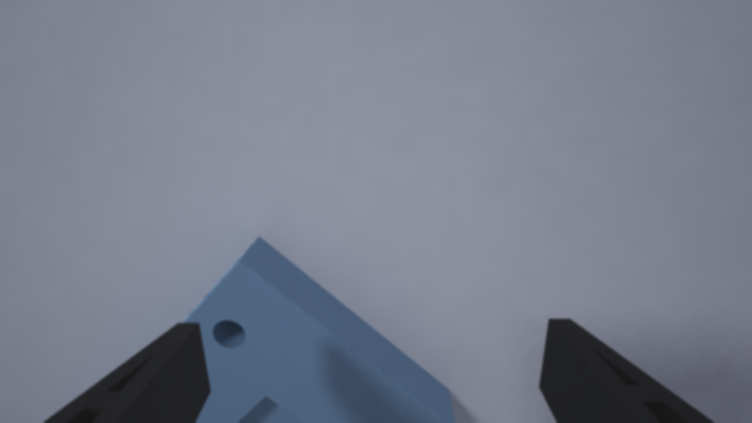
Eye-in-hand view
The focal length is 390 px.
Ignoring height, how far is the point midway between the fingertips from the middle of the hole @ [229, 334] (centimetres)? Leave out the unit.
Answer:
5
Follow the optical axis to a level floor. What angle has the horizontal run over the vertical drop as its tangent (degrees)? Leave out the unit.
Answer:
19
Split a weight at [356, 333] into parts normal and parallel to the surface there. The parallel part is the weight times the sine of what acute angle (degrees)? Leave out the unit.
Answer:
90
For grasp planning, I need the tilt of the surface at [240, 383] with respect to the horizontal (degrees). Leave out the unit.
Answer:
0
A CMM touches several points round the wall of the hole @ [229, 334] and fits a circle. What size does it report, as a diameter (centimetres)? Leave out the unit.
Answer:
1
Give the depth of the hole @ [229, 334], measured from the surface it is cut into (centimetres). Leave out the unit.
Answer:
1
